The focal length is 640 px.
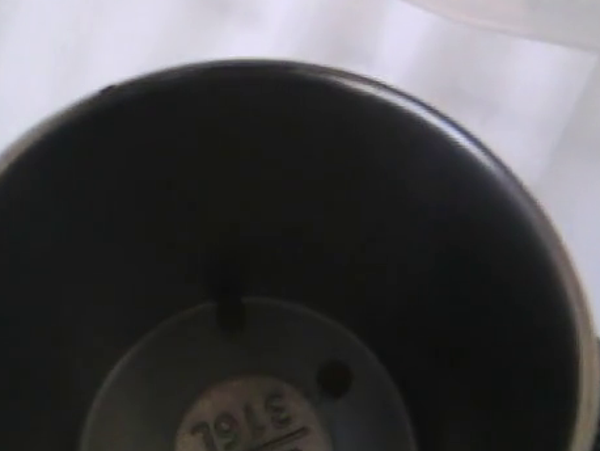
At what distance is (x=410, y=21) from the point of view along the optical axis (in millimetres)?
550

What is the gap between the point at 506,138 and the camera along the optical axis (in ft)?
1.774

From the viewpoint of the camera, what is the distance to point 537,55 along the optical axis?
1.759 ft

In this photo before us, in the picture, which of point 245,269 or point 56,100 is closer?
point 245,269

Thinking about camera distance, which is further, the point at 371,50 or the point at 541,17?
the point at 371,50

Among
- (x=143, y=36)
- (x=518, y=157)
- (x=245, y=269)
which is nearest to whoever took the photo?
(x=245, y=269)

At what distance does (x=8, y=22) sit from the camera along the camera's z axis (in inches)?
23.84

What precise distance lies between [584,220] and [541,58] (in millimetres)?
135

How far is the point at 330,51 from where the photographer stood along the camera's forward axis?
22.08 inches

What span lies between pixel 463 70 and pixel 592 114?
0.106 metres

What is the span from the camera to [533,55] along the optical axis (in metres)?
0.537

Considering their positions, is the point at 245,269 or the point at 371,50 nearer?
the point at 245,269

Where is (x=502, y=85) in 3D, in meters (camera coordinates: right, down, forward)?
(0.167, -0.116, 0.540)

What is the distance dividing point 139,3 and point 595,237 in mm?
443

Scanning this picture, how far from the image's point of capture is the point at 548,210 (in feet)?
1.764

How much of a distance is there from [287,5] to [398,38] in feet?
0.339

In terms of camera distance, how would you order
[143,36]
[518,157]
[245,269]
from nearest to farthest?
1. [245,269]
2. [518,157]
3. [143,36]

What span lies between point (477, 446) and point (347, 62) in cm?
49.8

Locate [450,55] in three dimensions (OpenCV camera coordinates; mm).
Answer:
(127, -144, 546)

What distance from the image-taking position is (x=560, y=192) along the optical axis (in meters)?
0.536

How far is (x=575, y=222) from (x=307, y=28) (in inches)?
10.79

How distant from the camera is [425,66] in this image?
0.549 metres

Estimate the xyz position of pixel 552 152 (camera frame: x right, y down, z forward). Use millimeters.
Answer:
(203, -60, 536)
